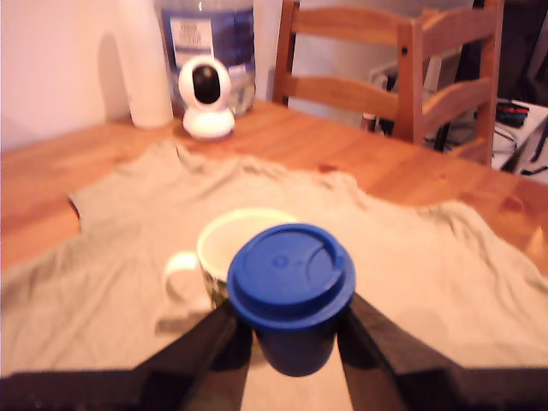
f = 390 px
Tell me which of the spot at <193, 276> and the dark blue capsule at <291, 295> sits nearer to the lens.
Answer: The dark blue capsule at <291, 295>
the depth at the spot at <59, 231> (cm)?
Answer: 41.5 cm
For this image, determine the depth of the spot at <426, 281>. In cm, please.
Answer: 35.0 cm
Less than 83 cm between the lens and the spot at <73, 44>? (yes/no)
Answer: Yes
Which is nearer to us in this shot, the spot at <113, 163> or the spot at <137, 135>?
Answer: The spot at <113, 163>
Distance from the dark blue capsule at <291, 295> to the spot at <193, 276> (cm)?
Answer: 20.1 cm
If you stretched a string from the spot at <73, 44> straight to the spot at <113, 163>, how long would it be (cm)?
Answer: 20.8 cm
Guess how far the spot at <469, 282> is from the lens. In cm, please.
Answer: 34.3 cm
